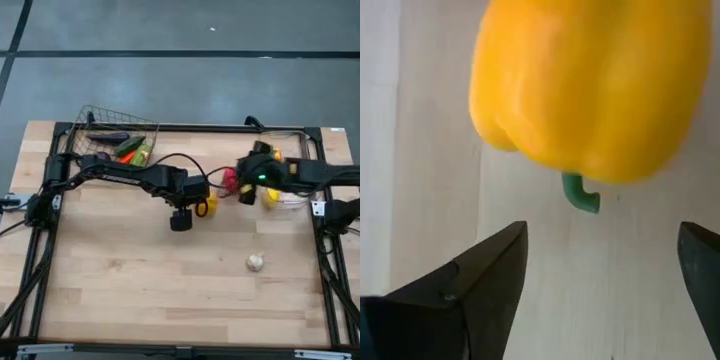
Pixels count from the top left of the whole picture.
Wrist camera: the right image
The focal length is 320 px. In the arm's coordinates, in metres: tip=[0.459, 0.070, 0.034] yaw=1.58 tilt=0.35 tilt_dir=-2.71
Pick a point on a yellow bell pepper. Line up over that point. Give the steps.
Yellow bell pepper: at (592, 85)
Spot straight below the gripper: (601, 221)
Gap right in the image ~ 0.001 m
Gap up in the image ~ 0.043 m
Image right, in the arm's axes = (cos(yaw), sin(yaw)) = (cos(1.58), sin(1.58)) = (-0.009, 1.000)
Image up, in the arm's axes = (-sin(yaw), cos(yaw)) = (-1.000, -0.009)
Move = gap right * image right + gap up * image up = 0.001 * (-0.009, 1.000) + 0.043 * (-1.000, -0.009) = (-0.043, 0.001) m
Target = tip + move = (0.459, 0.070) + (-0.043, 0.001) = (0.416, 0.071) m
Length of the move = sqrt((-0.043)**2 + 0.001**2) = 0.043 m
Lined up before the move (within 0.02 m)? 0.043 >= 0.02, so no
